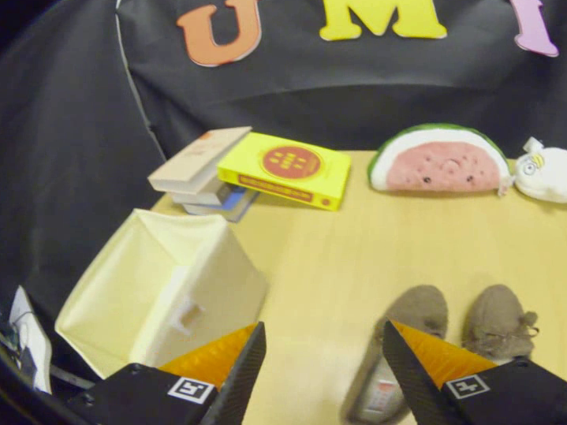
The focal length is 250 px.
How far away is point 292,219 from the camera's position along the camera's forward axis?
1.698 ft

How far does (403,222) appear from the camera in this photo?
0.43 meters

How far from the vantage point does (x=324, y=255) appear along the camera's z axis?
0.42 m

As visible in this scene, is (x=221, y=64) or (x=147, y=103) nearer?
(x=221, y=64)

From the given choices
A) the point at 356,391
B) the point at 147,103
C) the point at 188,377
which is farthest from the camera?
the point at 147,103

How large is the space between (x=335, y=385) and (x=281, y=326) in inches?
5.04

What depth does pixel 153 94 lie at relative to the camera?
852 millimetres

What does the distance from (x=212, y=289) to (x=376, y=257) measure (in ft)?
0.85

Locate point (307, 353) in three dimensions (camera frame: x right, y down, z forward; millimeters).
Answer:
(23, 216, 289)

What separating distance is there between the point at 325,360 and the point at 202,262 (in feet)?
0.69

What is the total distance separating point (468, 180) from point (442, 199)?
0.244 ft

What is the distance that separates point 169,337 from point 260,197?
1.481ft

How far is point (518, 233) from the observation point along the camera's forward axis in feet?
1.03

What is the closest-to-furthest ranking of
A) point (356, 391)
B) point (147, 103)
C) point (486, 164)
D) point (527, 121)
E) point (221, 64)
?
point (356, 391), point (486, 164), point (527, 121), point (221, 64), point (147, 103)

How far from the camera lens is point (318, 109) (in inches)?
28.95

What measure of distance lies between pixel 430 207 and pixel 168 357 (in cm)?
50.4

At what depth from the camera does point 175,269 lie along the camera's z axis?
449 mm

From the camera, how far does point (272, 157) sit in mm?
558

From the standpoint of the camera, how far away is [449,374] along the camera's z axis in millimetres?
64

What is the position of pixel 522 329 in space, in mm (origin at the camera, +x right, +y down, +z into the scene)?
(233, 143, 139)

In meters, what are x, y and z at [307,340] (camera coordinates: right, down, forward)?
(0.026, 0.200, 0.305)

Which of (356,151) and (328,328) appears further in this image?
(356,151)

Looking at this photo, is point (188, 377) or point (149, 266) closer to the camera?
point (188, 377)
